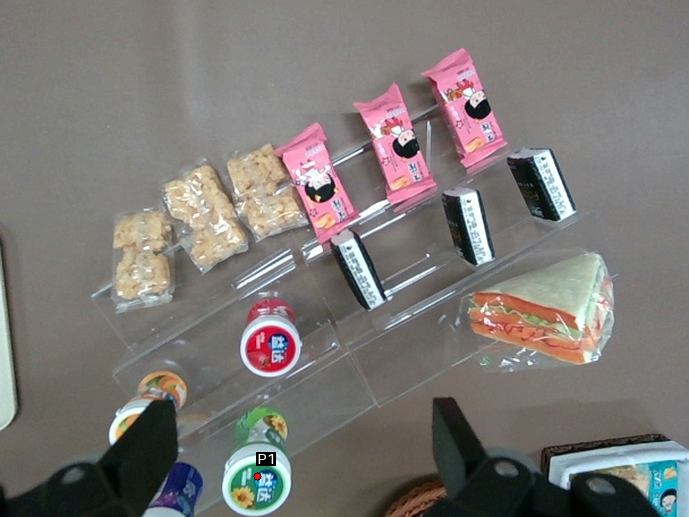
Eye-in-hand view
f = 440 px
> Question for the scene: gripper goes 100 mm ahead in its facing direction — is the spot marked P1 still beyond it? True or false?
True
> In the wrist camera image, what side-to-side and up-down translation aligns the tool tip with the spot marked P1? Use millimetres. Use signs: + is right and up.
[-54, -149]
